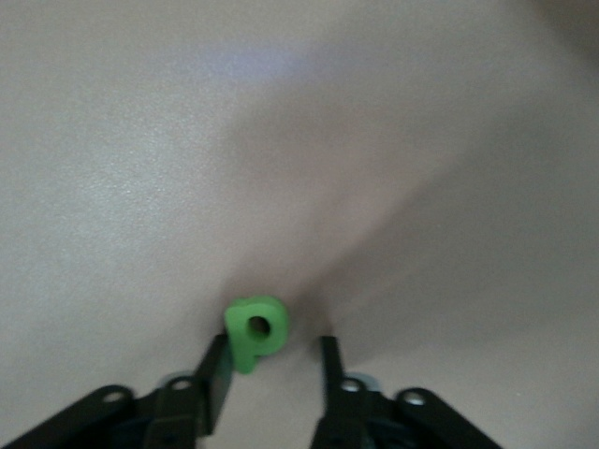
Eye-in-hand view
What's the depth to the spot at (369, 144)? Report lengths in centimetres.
13.7 centimetres

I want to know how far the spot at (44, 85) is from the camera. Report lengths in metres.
0.134 metres

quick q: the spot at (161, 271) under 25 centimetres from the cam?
yes

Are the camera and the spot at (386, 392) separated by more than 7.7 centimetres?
yes

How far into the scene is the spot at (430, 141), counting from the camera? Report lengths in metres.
0.137 metres

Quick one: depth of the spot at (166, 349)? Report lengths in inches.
6.3 inches

